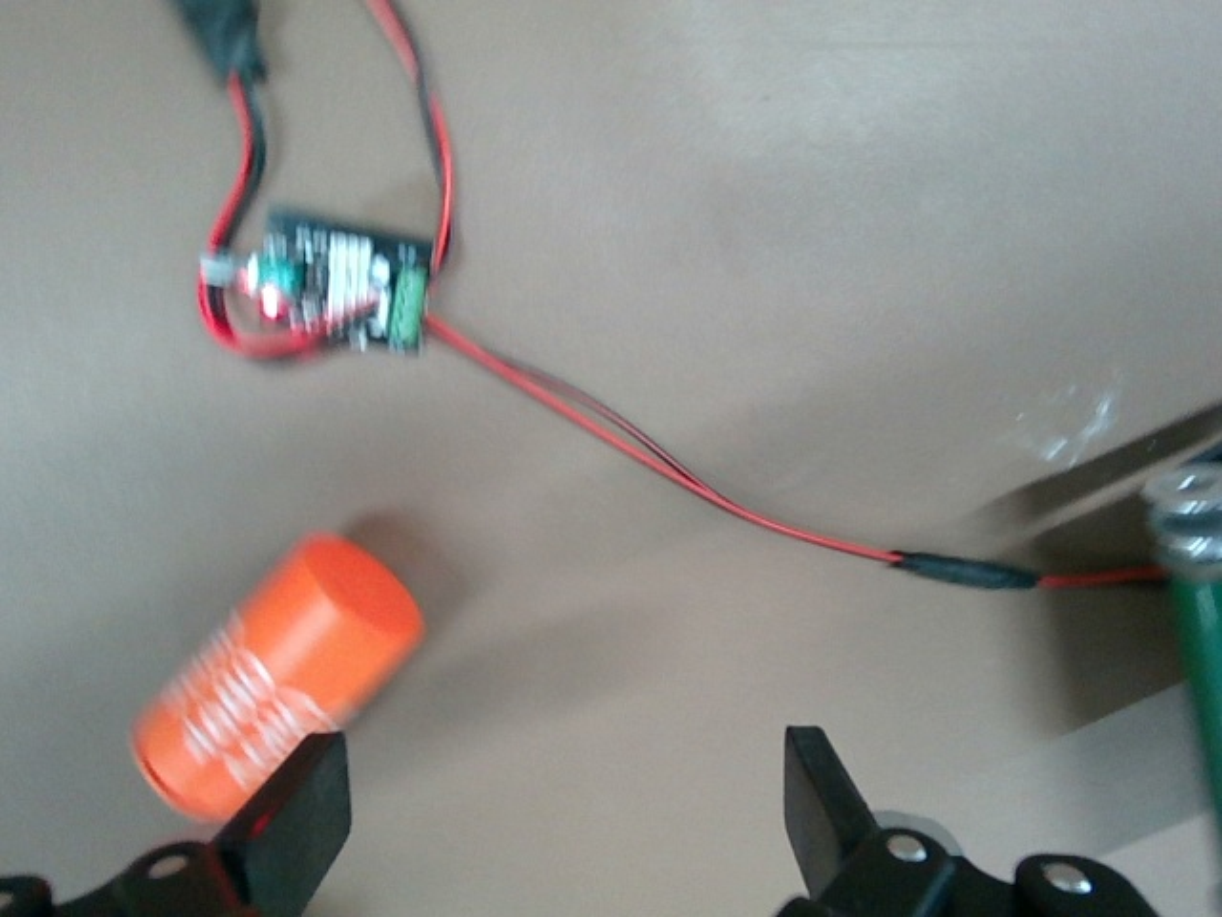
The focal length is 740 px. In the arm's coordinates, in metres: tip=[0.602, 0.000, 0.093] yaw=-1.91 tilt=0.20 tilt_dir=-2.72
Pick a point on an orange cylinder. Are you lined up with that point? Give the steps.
Orange cylinder: pixel (329, 625)
Where the gripper would land: (547, 575)
Error right in the image ≈ -0.065 m
Error up in the image ≈ 0.006 m (measured in the arm's xy plane; from this camera angle, the point appears below the landing spot)
Image right, in the arm's axes = (cos(yaw), sin(yaw)) = (cos(-1.91), sin(-1.91)) = (-0.333, -0.943)
Image up, in the arm's axes = (-sin(yaw), cos(yaw)) = (0.943, -0.333)
Move = error right * image right + error up * image up = -0.065 * (-0.333, -0.943) + 0.006 * (0.943, -0.333) = (0.027, 0.059) m
Target = tip + move = (0.602, 0.000) + (0.027, 0.059) = (0.629, 0.059) m
Distance to move = sqrt(0.027^2 + 0.059^2) = 0.065 m
Lined up (within 0.02 m)? 0.065 >= 0.02, so no
